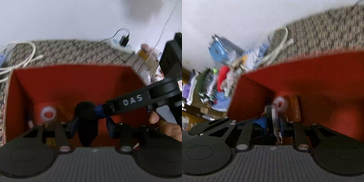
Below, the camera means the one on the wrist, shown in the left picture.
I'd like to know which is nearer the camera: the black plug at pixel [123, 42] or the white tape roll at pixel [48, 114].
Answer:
the white tape roll
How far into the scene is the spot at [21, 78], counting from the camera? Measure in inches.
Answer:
approximately 6.9in
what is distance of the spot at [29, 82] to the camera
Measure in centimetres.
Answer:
approximately 19.5cm
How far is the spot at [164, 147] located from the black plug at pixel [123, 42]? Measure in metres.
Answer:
approximately 0.646m
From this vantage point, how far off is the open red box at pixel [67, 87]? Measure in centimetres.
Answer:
approximately 25.5cm
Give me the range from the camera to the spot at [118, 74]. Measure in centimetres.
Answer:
approximately 29.0cm
